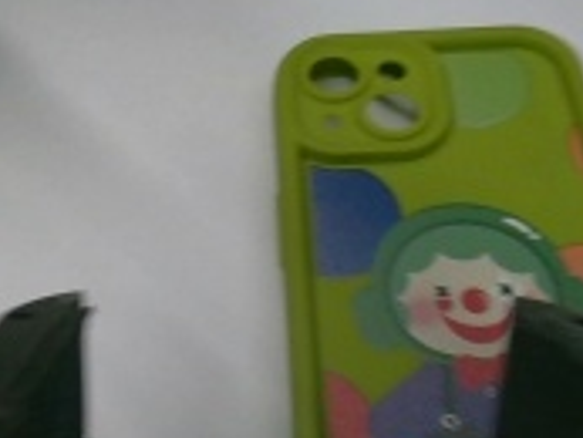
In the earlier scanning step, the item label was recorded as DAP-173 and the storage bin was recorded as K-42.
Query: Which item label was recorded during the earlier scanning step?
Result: The item label recorded was DAP-173.
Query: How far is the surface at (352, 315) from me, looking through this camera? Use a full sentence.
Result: The camera sees the surface at (352, 315) at a depth of 6.0 inches.
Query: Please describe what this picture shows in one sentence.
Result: A green phone case decorated with a cartoon clown lies on a white surface, with dark gripper fingers visible at the lower edges of the image.
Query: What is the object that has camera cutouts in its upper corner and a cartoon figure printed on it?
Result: A green phone case
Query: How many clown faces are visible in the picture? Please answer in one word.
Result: One
